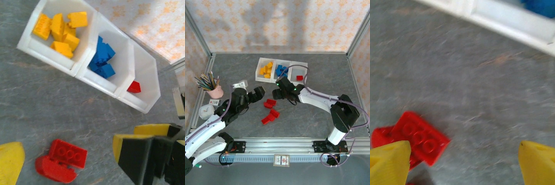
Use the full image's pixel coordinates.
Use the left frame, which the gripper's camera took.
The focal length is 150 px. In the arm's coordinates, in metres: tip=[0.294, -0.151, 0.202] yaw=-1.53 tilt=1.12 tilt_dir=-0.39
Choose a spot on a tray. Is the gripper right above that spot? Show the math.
Tray: at (74, 71)
Spot straight below the gripper: (16, 165)
Offset right in the image: about 0.062 m
Offset up in the image: about 0.177 m
Image right, in the arm's axes = (cos(yaw), sin(yaw)) = (cos(-1.53), sin(-1.53)) = (0.041, -0.999)
Image up, in the arm's axes = (-sin(yaw), cos(yaw)) = (0.999, 0.041)
Move = offset right * image right + offset up * image up = 0.062 * (0.041, -0.999) + 0.177 * (0.999, 0.041) = (0.179, -0.055) m
New position = tip + move = (0.294, -0.151) + (0.179, -0.055) = (0.473, -0.206) m
Distance to move = sqrt(0.179^2 + (-0.055)^2) = 0.187 m
Lined up (within 0.02 m)? 0.187 >= 0.02, so no
